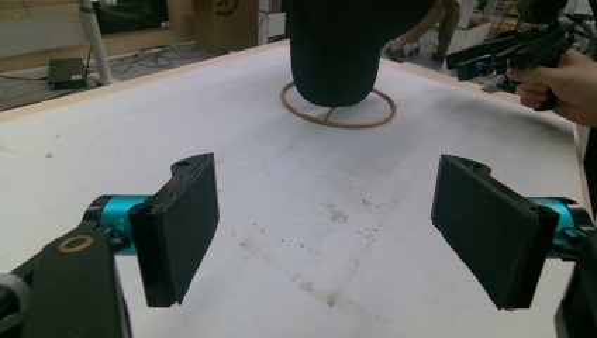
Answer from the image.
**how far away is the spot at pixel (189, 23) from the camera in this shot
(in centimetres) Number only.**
260.7

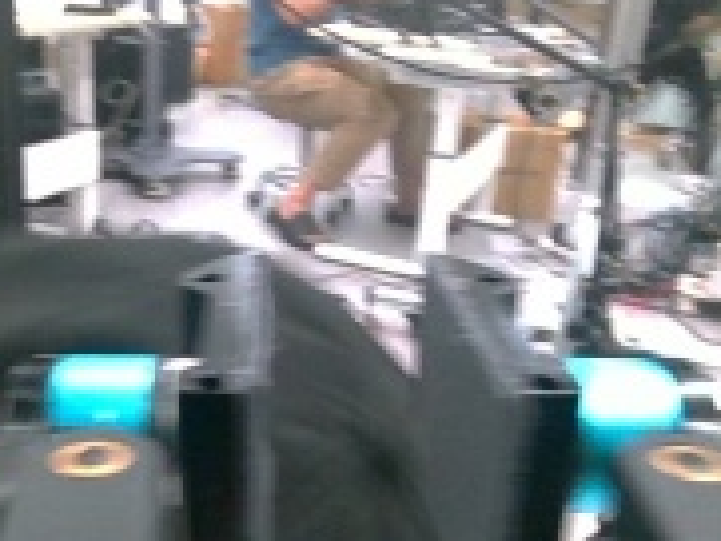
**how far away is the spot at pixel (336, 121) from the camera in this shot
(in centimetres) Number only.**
320.8

